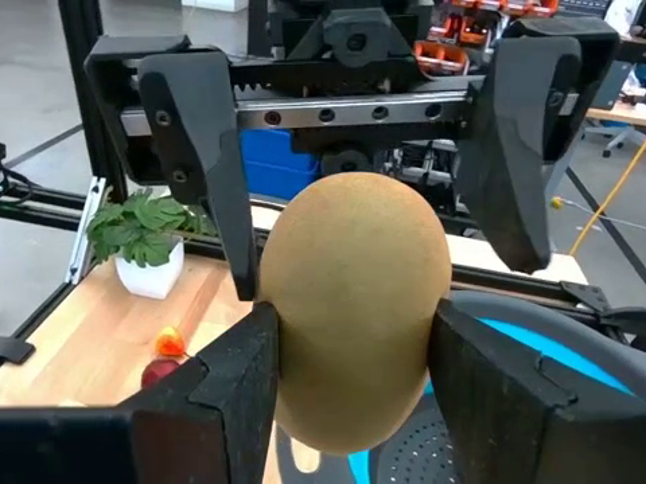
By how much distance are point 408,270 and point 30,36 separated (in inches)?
222.34

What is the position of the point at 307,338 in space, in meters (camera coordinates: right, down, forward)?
(-0.004, 0.022, 0.099)

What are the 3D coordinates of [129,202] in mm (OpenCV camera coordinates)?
(-239, -49, 529)

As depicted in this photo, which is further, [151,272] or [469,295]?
[151,272]

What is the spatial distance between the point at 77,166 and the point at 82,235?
2.223 metres

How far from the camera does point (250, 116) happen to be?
15.9 cm

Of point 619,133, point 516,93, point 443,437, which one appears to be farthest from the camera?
point 619,133

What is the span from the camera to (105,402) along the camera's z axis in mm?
443

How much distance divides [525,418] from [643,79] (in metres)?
2.708

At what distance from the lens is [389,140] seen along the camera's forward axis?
0.579 feet

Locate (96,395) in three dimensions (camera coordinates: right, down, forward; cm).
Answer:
(-24.0, 16.3, 44.9)

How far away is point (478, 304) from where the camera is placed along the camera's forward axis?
0.955ft

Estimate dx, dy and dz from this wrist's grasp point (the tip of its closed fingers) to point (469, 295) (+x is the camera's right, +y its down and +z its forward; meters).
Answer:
(0.091, 0.017, 0.185)

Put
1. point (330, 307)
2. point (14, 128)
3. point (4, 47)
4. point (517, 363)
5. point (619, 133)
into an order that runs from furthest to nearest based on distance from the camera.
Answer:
1. point (4, 47)
2. point (619, 133)
3. point (14, 128)
4. point (330, 307)
5. point (517, 363)

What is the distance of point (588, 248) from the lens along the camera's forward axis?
2.451 meters

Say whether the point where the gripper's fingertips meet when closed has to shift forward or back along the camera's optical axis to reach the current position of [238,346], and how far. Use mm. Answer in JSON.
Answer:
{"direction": "back", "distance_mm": 32}

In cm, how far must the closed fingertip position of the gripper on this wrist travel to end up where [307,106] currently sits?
8.5

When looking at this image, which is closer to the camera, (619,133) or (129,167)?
(129,167)

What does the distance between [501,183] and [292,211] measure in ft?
0.221

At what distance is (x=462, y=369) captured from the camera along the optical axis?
0.273ft

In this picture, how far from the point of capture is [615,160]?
3456mm

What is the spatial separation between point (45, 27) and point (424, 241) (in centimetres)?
603.7

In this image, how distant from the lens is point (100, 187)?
59.7 centimetres

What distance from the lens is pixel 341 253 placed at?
9.9cm

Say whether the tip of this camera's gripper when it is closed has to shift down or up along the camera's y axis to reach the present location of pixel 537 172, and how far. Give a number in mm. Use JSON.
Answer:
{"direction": "up", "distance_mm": 39}

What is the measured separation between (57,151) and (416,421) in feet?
9.504

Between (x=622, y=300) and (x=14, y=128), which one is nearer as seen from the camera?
(x=622, y=300)
